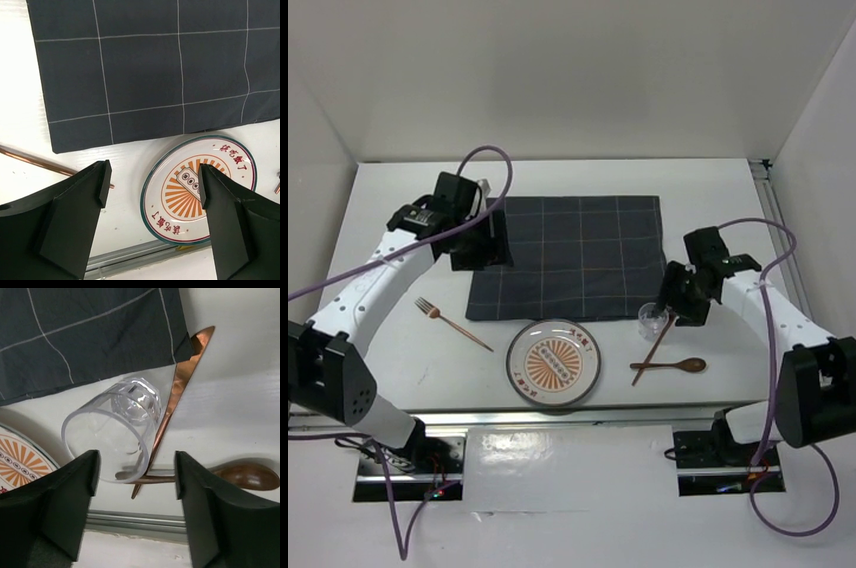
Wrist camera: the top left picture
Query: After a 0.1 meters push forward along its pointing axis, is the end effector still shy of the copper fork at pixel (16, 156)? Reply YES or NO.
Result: NO
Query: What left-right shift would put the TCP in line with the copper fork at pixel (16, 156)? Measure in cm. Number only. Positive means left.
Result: +17.3
